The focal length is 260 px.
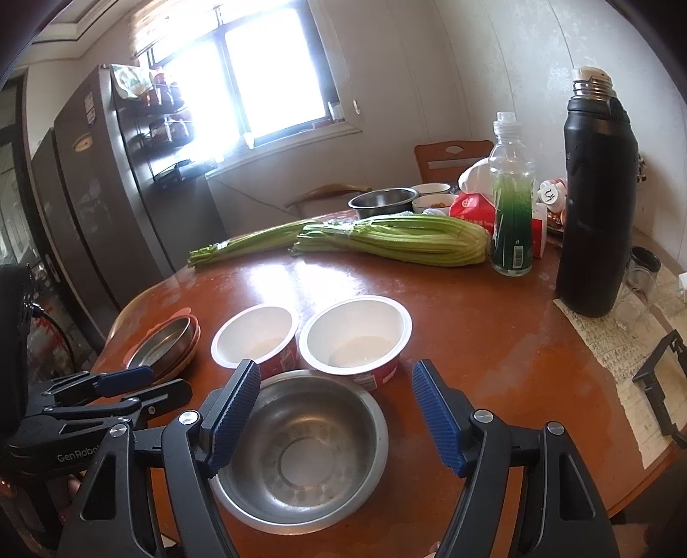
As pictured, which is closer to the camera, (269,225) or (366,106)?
(366,106)

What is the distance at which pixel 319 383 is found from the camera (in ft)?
0.724

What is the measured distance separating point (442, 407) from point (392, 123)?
1455mm

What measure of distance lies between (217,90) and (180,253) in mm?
1037

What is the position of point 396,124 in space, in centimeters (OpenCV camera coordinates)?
(30.7, -89.4, 117.0)

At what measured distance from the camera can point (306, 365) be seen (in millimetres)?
298

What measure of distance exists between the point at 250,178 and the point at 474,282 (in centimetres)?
137.5

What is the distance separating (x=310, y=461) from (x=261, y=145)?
149.3 centimetres

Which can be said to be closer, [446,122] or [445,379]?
[445,379]

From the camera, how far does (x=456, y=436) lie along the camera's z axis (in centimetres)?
6.8

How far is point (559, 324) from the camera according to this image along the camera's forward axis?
0.771 feet

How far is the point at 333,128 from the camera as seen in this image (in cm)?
120.0

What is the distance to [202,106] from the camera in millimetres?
1147

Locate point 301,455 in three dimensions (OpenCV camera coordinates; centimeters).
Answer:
(-3.3, 14.4, 20.2)

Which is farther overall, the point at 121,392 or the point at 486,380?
the point at 486,380

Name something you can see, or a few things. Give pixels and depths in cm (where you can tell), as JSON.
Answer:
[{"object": "black flask", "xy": [598, 193]}, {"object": "steel bowl", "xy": [300, 451], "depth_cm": 20.5}, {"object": "paper bowls", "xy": [357, 332], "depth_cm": 30.3}, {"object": "steel plate", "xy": [165, 345]}]

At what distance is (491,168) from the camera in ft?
0.925

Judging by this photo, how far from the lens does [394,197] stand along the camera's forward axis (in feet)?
1.998
